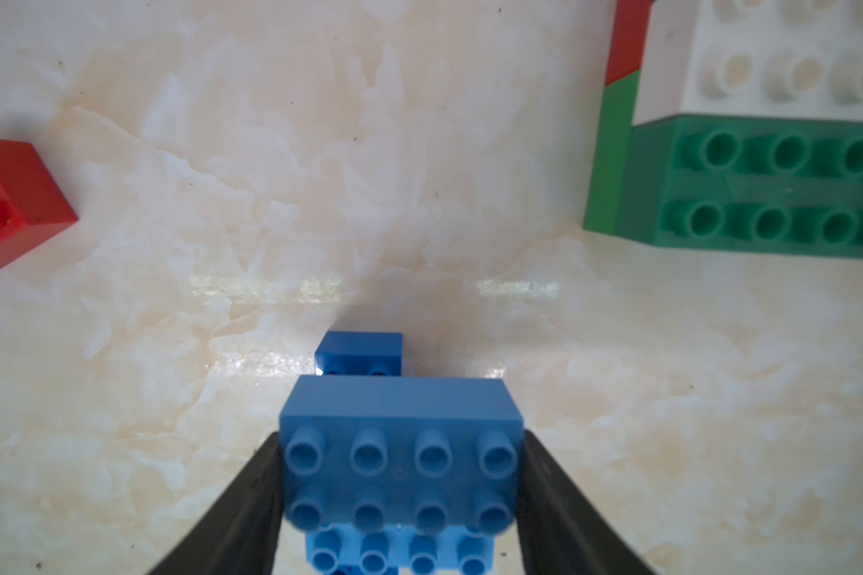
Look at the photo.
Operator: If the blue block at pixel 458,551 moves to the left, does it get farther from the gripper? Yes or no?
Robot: No
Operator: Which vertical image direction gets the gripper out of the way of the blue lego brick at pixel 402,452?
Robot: Down
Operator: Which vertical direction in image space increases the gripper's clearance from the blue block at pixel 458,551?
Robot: Up
